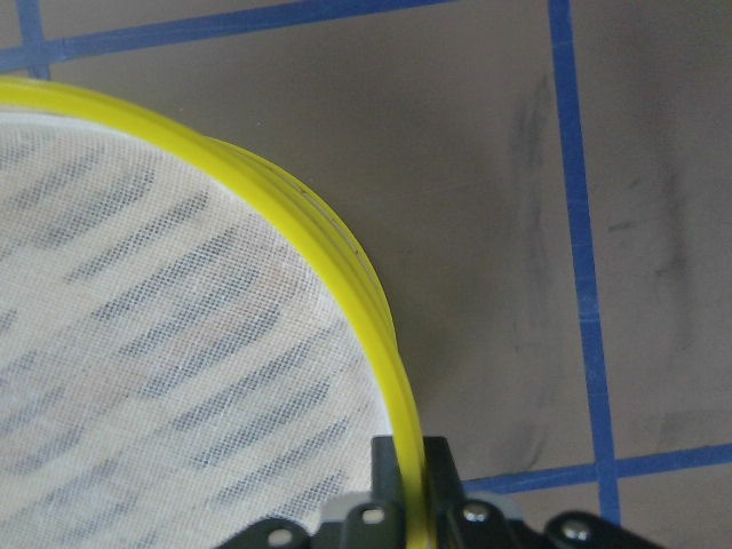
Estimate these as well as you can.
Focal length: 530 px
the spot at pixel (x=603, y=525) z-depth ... 106 millimeters
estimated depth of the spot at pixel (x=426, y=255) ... 251 millimeters
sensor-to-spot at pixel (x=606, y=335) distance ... 255 millimeters
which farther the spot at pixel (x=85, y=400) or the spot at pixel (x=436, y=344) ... the spot at pixel (x=436, y=344)
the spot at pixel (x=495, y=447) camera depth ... 261 millimeters
